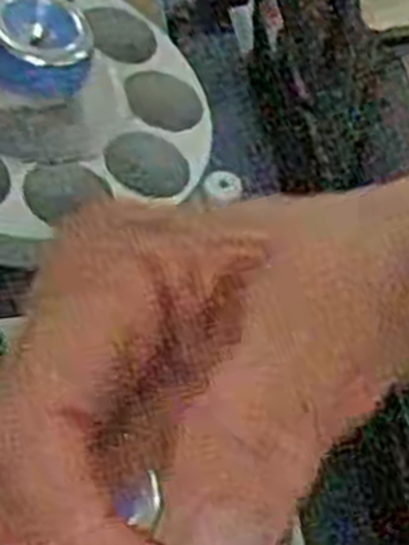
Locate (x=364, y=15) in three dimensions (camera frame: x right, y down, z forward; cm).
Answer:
(17.9, -28.7, 117.0)

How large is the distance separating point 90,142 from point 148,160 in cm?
4.3

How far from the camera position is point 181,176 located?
2.293 ft

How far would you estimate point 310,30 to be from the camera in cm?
116.3

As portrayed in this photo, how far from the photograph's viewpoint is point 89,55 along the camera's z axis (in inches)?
25.45

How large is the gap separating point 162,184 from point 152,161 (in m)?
0.017

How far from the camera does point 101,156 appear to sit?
2.186ft

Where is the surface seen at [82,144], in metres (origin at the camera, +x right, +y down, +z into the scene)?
(-0.076, -0.080, 0.661)

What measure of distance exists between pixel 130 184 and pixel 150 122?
0.048 meters

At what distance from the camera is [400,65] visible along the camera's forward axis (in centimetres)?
111.7

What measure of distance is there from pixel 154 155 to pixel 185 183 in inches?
1.11

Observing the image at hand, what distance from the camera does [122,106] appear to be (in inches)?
26.84

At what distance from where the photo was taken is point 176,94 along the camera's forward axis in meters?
0.726

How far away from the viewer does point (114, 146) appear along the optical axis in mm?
671

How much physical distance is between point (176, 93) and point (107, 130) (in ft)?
0.262

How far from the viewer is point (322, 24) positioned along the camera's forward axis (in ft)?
3.826

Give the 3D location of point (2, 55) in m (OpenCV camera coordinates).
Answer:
(-0.121, -0.130, 0.639)
